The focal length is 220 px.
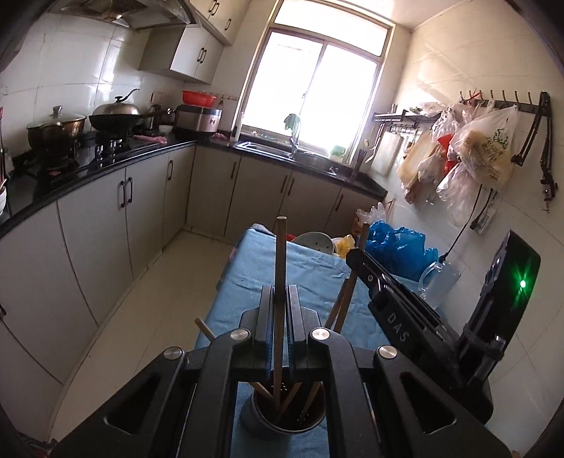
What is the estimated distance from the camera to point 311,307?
1.451 feet

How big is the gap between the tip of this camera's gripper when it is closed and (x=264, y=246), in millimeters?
453

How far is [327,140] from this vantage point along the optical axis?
1893 millimetres

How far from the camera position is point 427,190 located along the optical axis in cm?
93.3

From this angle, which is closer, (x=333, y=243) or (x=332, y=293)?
(x=332, y=293)

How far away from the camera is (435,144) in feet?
2.577

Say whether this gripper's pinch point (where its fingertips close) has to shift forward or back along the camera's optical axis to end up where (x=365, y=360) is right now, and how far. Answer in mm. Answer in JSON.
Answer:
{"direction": "back", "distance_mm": 66}

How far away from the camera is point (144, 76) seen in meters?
1.022

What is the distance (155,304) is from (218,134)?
137.8 centimetres

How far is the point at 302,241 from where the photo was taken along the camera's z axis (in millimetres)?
1006

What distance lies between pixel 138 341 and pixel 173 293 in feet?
1.280

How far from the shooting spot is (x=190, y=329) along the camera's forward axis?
3.247ft

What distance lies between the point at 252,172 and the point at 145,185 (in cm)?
74.9

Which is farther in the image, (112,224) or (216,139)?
(216,139)

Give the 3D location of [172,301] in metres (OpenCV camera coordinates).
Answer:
(-0.620, 0.377, 1.101)

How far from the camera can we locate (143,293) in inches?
41.72

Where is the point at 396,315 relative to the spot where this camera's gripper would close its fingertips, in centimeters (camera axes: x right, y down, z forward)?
(6.2, 0.8, -3.2)

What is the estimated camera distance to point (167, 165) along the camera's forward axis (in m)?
1.097

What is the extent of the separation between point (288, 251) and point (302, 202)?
3.252ft

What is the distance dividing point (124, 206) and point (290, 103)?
167.9cm

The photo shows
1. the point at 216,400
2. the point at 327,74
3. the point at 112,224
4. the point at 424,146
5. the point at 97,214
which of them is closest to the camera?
the point at 216,400

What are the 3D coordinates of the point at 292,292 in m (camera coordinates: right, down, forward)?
(0.006, 0.030, 0.113)

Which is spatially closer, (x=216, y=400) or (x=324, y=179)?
(x=216, y=400)

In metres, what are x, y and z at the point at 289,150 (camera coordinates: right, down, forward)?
(0.086, -0.771, 1.869)

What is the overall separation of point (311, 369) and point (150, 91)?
1.920 meters

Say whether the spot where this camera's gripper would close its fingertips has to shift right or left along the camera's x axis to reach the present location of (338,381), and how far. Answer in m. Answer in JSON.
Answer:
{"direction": "right", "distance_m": 0.017}

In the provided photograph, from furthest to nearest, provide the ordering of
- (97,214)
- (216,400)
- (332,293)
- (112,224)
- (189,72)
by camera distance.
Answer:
(189,72) → (112,224) → (97,214) → (332,293) → (216,400)
